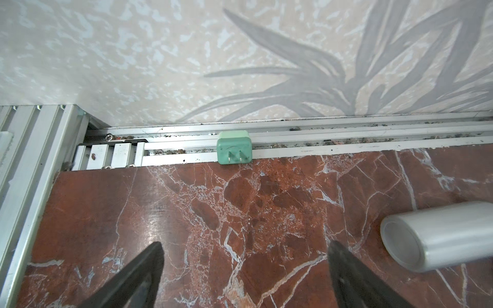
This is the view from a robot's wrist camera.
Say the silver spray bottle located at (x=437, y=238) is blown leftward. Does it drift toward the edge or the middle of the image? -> The middle.
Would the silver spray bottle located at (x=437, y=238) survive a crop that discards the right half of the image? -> No.
